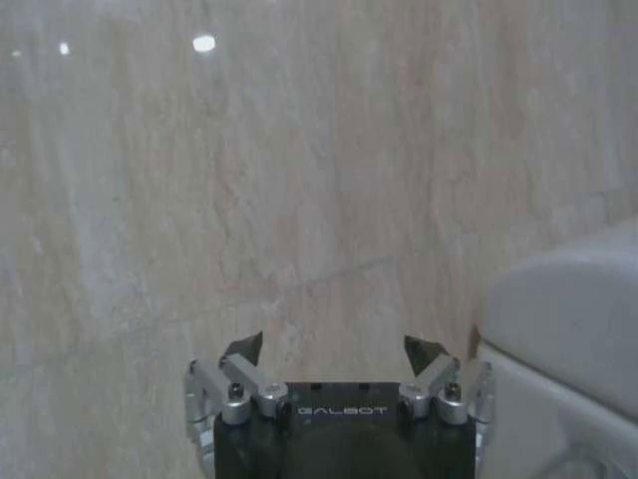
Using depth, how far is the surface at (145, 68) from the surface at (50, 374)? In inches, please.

roughly 10.1 inches

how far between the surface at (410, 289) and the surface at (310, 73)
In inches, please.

roughly 9.8 inches

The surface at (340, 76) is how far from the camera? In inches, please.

roughly 15.9 inches

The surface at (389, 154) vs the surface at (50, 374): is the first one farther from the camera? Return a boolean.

true

